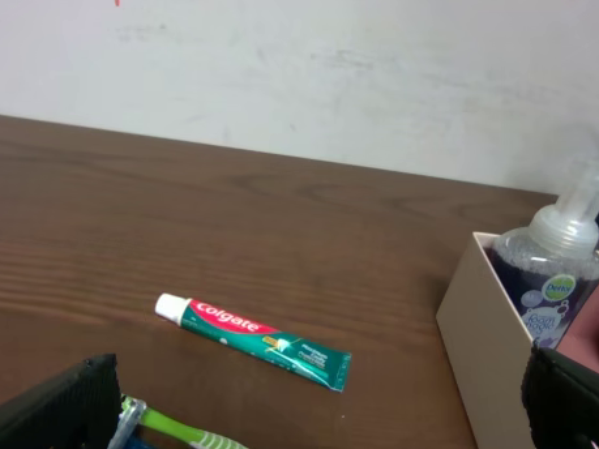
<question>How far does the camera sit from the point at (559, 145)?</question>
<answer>61.1 centimetres</answer>
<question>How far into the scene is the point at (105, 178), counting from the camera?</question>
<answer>48.2 centimetres</answer>
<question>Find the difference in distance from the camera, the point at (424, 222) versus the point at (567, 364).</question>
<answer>43.3 centimetres</answer>
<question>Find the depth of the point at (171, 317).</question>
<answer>31.1 centimetres</answer>
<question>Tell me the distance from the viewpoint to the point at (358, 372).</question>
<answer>30.7 centimetres</answer>
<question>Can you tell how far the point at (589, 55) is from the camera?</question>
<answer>53.9 centimetres</answer>
